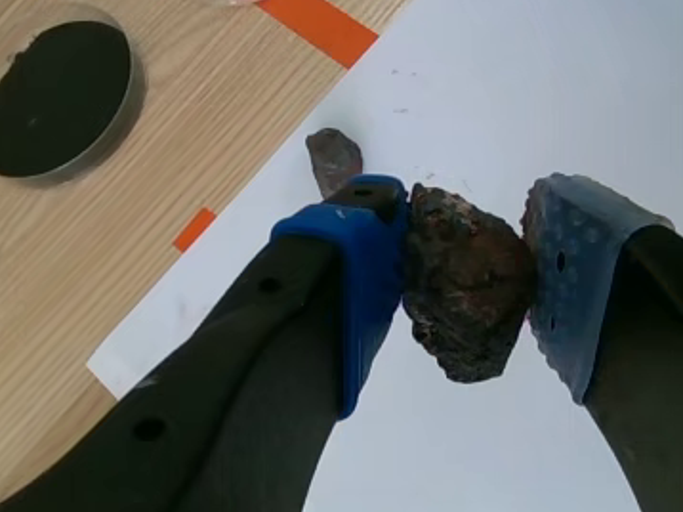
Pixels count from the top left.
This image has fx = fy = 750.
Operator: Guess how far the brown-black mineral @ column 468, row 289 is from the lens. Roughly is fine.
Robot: 14 cm.
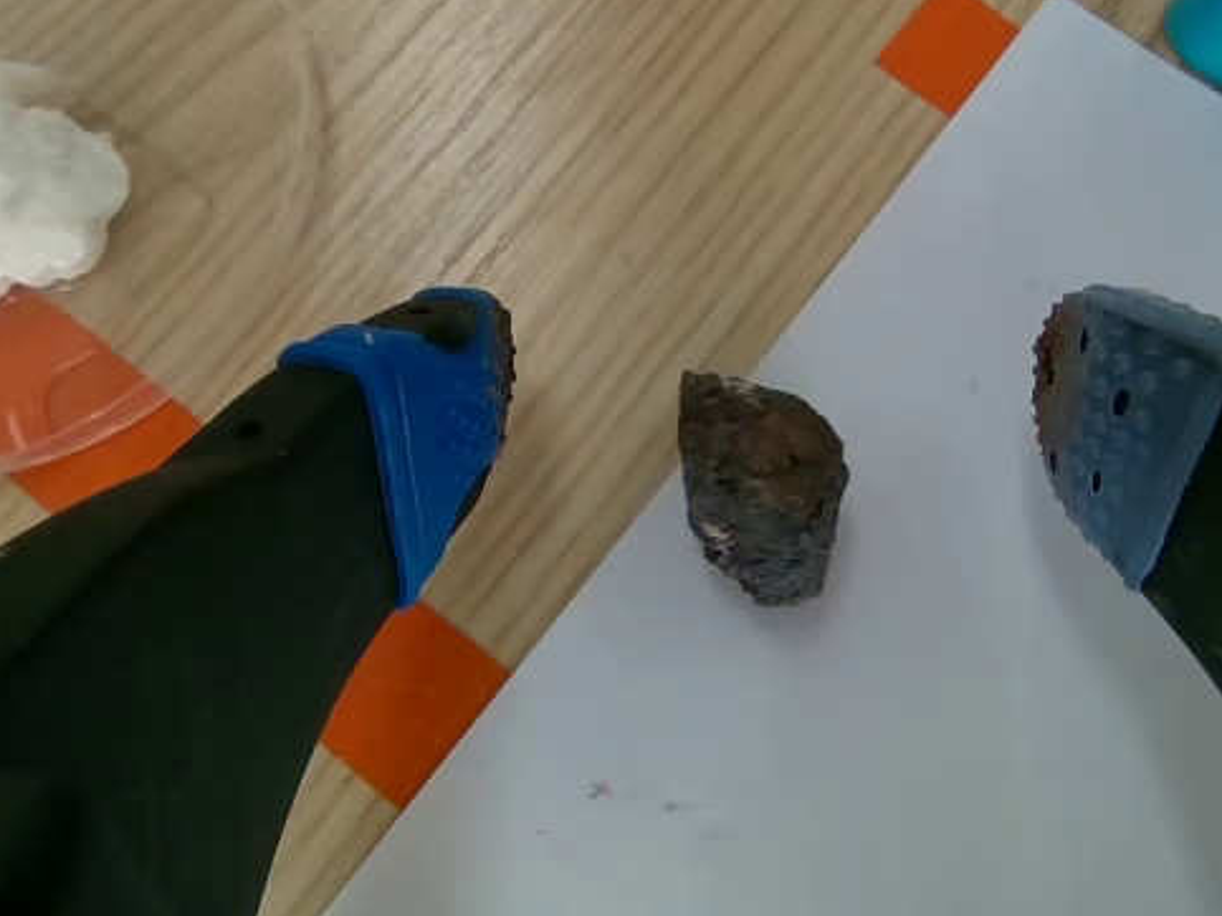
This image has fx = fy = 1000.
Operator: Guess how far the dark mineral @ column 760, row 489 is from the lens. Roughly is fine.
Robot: 11 cm.
